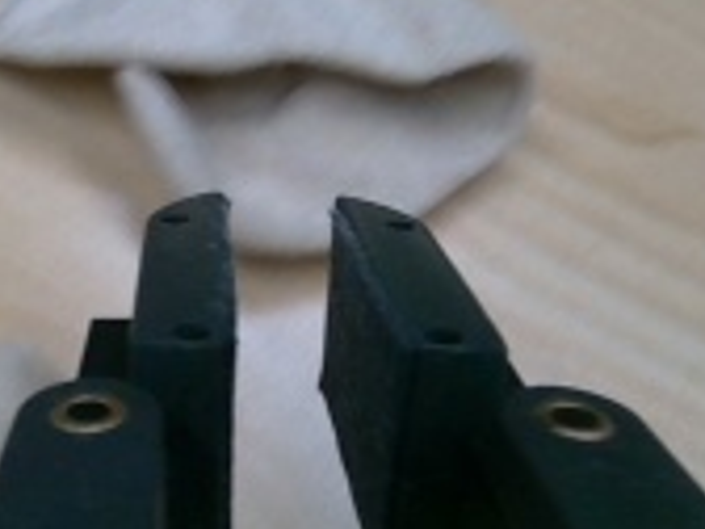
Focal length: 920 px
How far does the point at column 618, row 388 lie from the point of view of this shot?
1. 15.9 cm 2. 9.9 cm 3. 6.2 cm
1
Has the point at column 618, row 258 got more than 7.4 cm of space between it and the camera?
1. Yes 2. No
1
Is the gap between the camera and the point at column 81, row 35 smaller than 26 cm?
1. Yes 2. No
1
